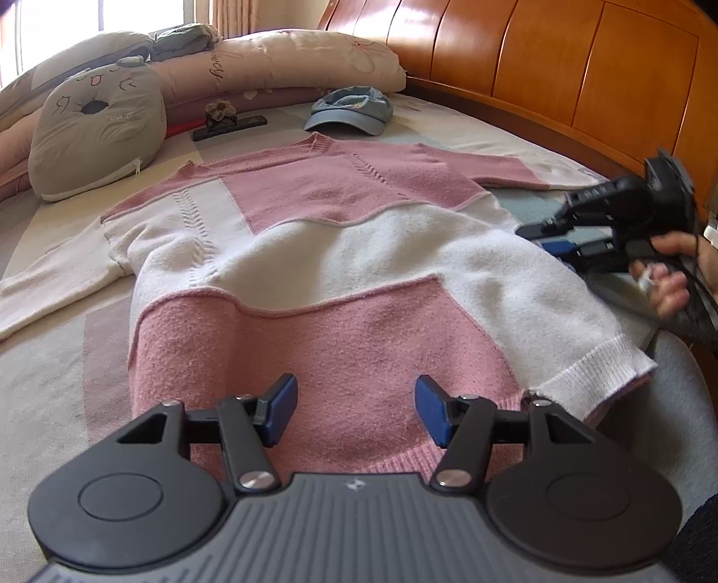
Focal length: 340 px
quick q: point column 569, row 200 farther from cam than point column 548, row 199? Nope
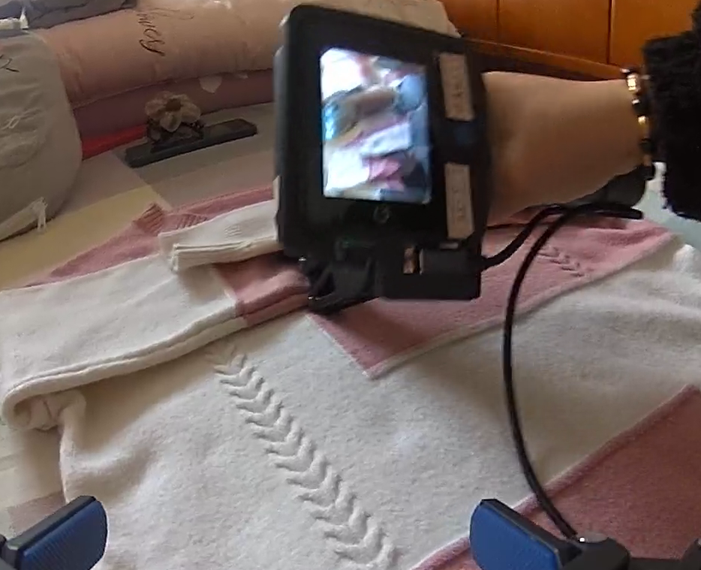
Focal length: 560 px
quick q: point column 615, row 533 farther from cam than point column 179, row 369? Nope
